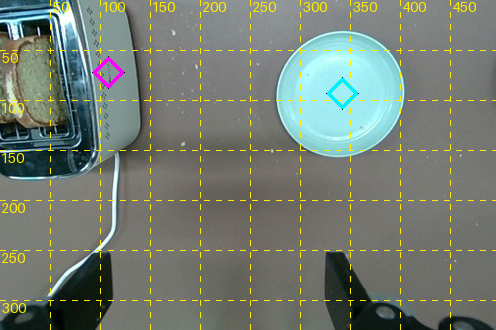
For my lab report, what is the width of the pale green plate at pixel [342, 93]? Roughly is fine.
198 mm.
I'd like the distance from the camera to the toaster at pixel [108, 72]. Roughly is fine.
476 mm.
